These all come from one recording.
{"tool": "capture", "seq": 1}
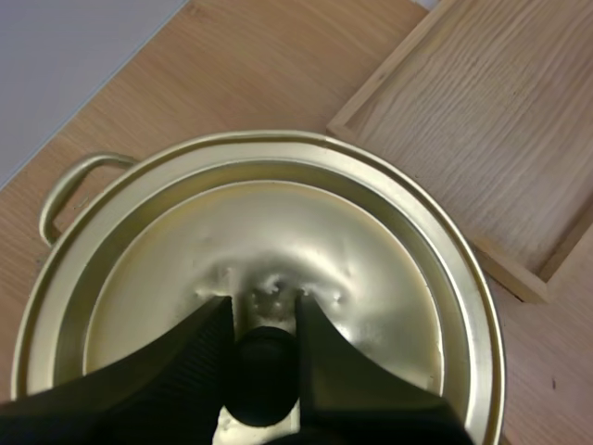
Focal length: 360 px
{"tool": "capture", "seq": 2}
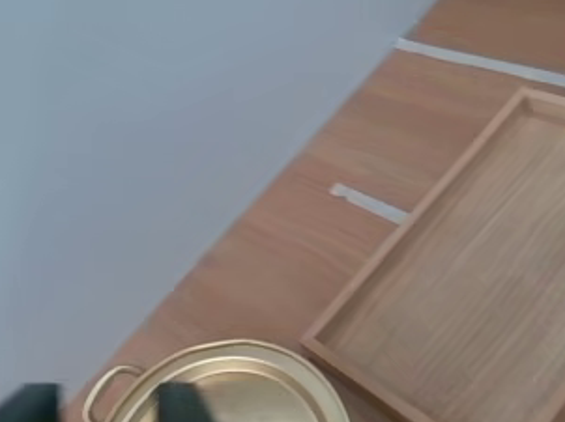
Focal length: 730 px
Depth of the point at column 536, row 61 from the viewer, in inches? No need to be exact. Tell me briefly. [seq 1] Roughly 9 inches from the viewpoint.
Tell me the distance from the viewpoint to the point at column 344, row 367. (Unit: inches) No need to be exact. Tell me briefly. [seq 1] Depth: 3 inches.
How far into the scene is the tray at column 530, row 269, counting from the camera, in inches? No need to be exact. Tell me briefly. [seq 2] Depth: 20 inches.
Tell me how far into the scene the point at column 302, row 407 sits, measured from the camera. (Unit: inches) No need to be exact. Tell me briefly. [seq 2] Roughly 17 inches from the viewpoint.
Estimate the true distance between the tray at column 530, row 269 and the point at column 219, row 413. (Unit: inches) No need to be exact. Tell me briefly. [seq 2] The distance is about 9 inches.
